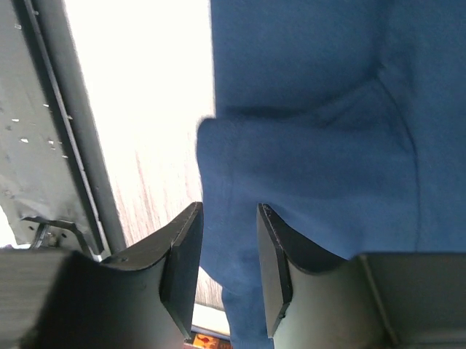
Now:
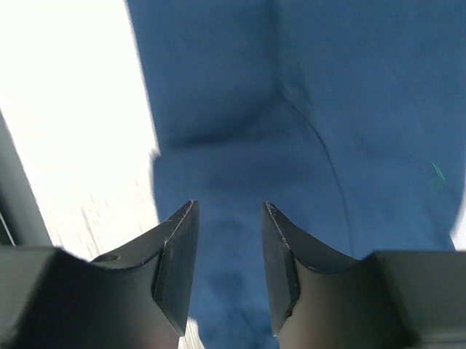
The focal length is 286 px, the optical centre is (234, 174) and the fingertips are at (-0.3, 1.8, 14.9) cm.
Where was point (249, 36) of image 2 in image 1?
out of view
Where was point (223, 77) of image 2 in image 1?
[306, 39]
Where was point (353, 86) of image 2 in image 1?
out of view
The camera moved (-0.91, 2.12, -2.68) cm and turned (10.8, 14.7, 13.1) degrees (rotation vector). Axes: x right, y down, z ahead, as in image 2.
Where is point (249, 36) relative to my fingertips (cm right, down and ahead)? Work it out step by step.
Match in image 1: out of view, so can't triangulate
Depth: about 18.1 cm
Right of the camera = (x - centre x) * depth / focal length = (249 - 234) * 18.1 / 286 = 0.9 cm
Down from the camera = (y - centre y) * depth / focal length = (36 - 174) * 18.1 / 286 = -8.7 cm
Offset = (right, down, depth) - fingertips = (0.9, -8.7, 18.1) - (-0.3, 1.8, 14.9) = (1.2, -10.5, 3.2) cm
Is that point where the fingertips would close? no
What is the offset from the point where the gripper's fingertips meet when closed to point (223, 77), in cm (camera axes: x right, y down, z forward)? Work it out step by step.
Match in image 1: (306, 39)
Lens distortion: small
Corrected for the turn = (306, 39) rotated by (-10.8, -14.7, -13.1) degrees = (206, 98)
Shift in y = 98 - 77 = 21 px
Pixels from centre = 98 - 174 = -76 px
Depth = (focal length * move down - pixels from centre * move ahead) / shift = (286 * 2.12 - (-76) * (-2.68)) / 21 = (606.32 - 203.68) / 21 = 402.64 / 21 = 19.2 cm
Right of the camera = (x - centre x) * depth / focal length = (223 - 234) * 19.2 / 286 = -0.7 cm
Down from the camera = (y - centre y) * depth / focal length = (77 - 174) * 19.2 / 286 = -6.5 cm
Offset = (right, down, depth) - fingertips = (-0.7, -6.5, 19.2) - (-0.3, 1.8, 14.9) = (-0.4, -8.3, 4.3) cm
Is that point where the fingertips would close? no
